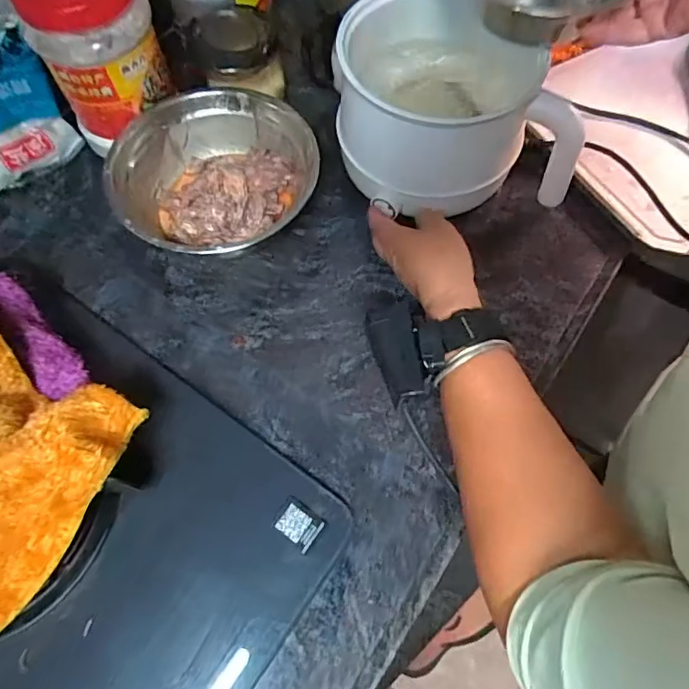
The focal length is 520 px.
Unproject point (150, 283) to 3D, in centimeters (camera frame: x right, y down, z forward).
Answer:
(-17.7, -5.5, 47.5)

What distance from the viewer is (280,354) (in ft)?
1.48

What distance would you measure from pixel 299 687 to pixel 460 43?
0.55 metres

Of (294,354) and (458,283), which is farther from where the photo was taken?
(294,354)

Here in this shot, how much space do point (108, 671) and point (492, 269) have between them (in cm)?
43.7

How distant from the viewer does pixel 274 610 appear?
36.6 centimetres

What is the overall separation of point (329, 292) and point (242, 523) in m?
0.21

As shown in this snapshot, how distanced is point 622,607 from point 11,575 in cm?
34.0

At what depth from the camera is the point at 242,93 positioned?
1.599 feet

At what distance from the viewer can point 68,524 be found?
0.33m

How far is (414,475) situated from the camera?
0.41 meters

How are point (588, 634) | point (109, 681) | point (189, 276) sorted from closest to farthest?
point (588, 634) → point (109, 681) → point (189, 276)

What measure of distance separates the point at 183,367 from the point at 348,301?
0.509ft

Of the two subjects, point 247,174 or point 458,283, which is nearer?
point 458,283

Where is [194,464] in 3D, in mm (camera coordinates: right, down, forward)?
(-118, 94, 410)

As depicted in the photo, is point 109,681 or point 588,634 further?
point 109,681

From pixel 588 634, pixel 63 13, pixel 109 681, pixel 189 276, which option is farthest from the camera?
pixel 189 276

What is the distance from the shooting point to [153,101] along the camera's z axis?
476 mm

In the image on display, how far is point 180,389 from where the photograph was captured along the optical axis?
0.43m

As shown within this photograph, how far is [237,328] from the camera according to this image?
46.2 centimetres

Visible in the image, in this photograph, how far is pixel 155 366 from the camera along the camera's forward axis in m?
0.44

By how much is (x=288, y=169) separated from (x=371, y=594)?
1.244ft

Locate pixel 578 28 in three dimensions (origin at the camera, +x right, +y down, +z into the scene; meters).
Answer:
(0.174, -0.235, 0.388)
